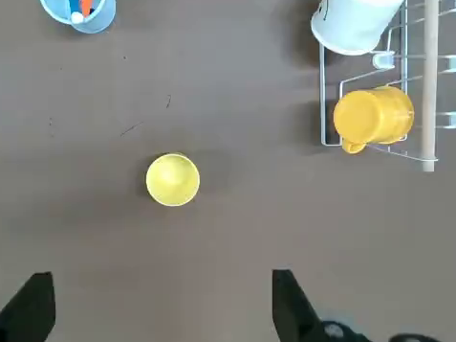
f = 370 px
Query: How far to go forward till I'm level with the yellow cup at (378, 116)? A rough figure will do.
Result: 11in in the pointing direction.
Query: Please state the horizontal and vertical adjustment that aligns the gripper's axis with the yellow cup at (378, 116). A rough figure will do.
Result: Go 9in right and 2in up.
